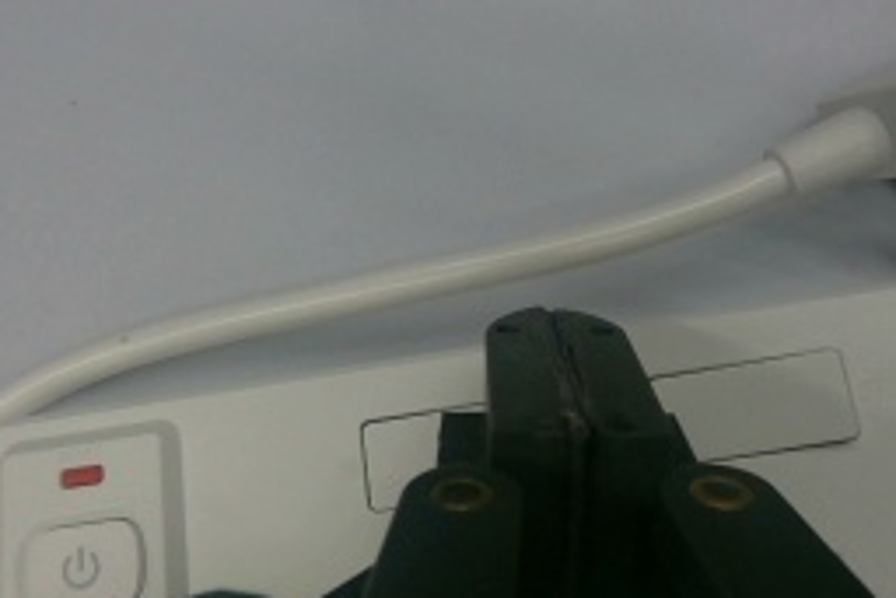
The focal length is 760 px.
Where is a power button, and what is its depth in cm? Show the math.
Position in the image: (82, 557)
Endpoints: (25, 577), (143, 560)
Size in the image = √((143 − 25)² + (577 − 560)²) = 119 px
Real size ≈ 1.8 cm
Depth = focal length × real size ÷ size in the image = 760 × 1.8 ÷ 119 = 11.5 cm
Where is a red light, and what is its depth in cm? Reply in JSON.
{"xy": [82, 477], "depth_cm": 11.6}
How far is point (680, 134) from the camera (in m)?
0.150
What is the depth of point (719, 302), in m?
0.140
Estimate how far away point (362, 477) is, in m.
0.113
